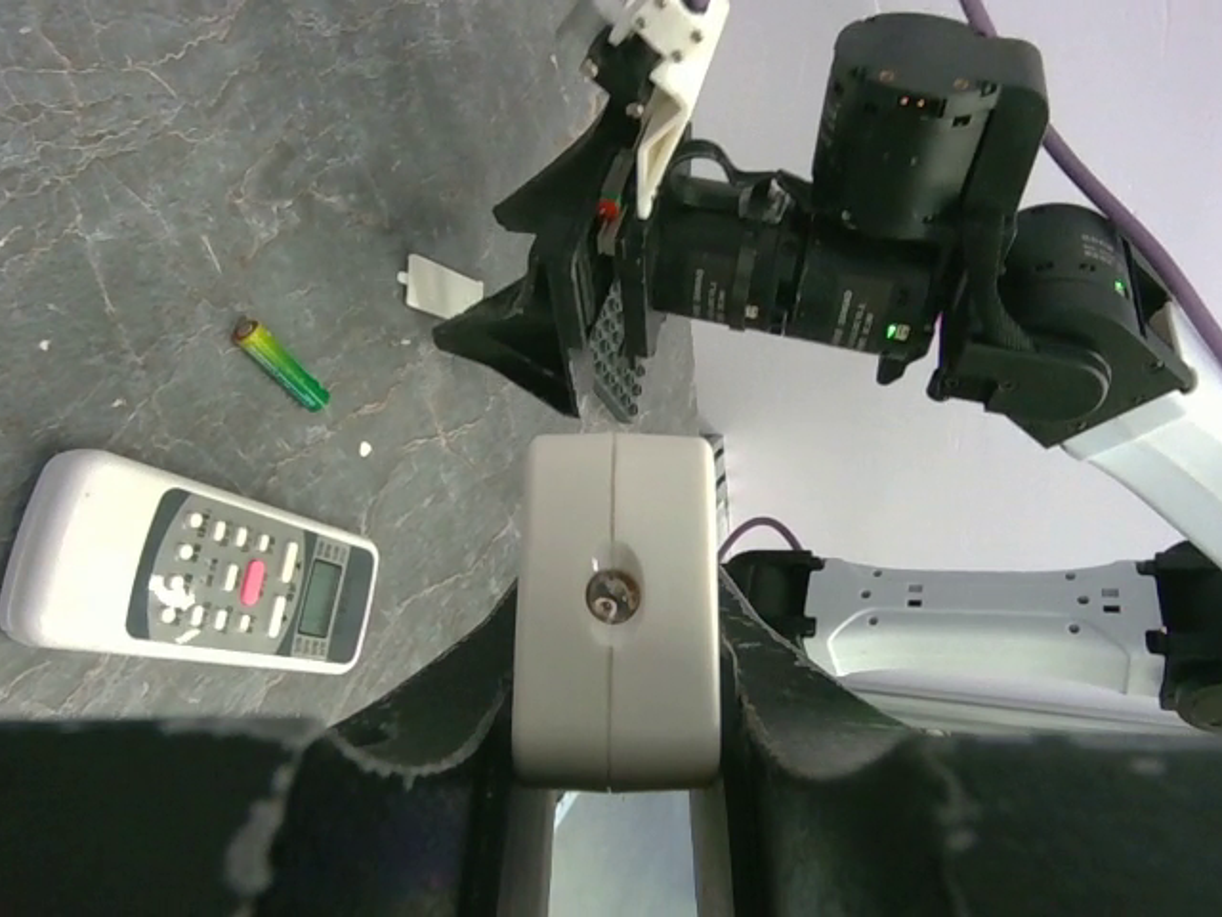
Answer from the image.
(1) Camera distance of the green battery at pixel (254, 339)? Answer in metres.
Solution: 0.282 m
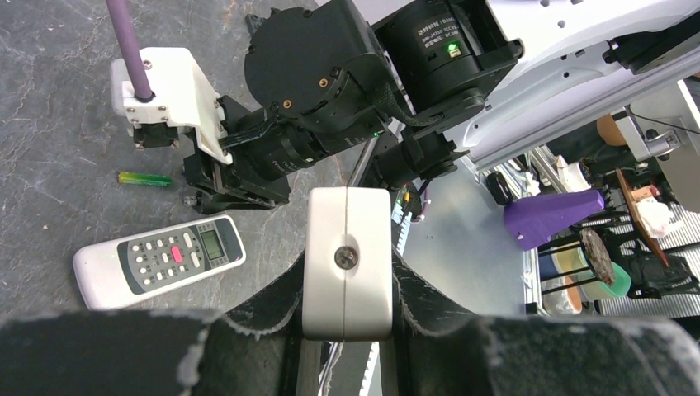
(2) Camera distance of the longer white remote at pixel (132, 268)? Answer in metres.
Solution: 0.282 m
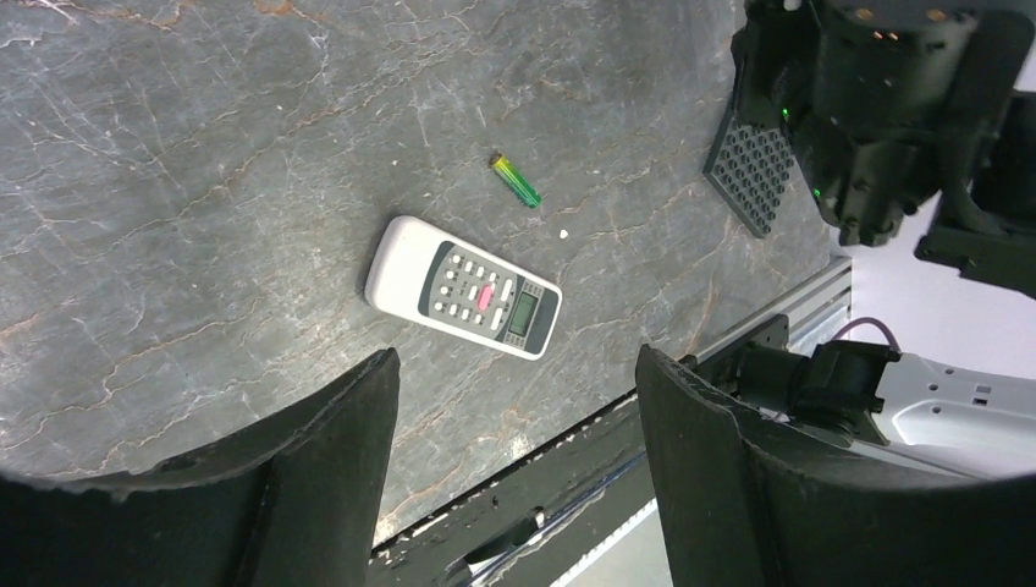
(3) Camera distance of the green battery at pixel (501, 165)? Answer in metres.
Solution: 0.326 m
